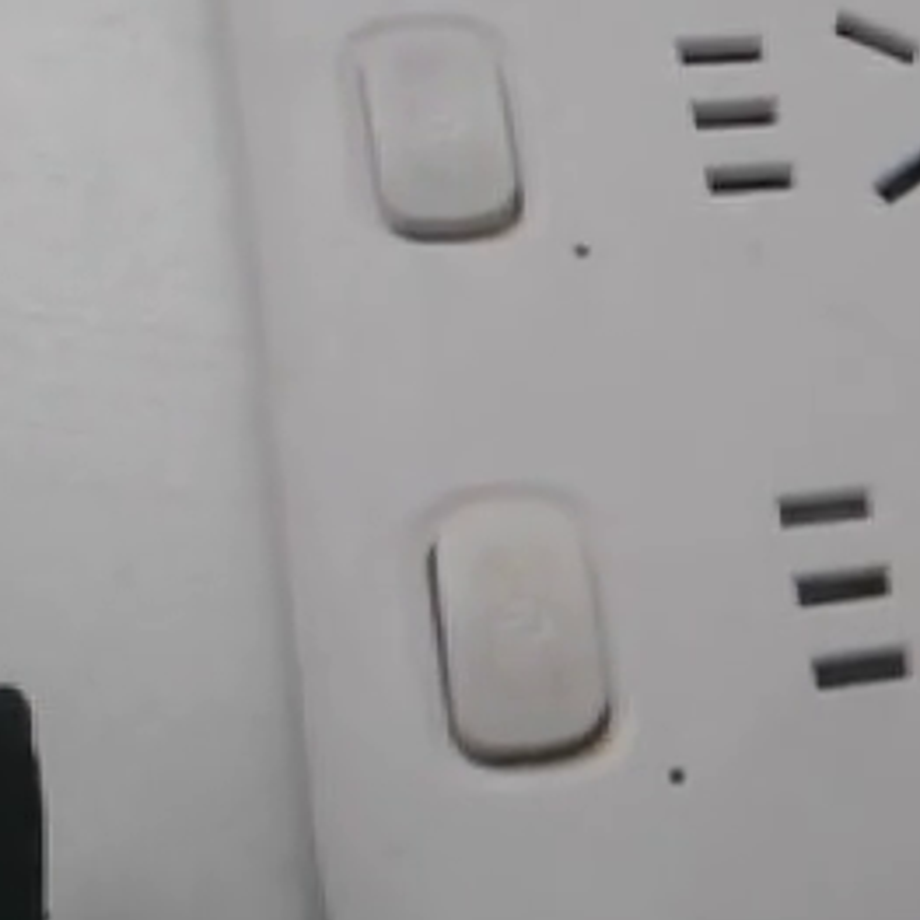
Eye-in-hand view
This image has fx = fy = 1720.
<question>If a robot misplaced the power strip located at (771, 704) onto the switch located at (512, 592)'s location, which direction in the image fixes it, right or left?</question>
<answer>right</answer>
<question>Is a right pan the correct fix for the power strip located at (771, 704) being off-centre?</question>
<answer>yes</answer>
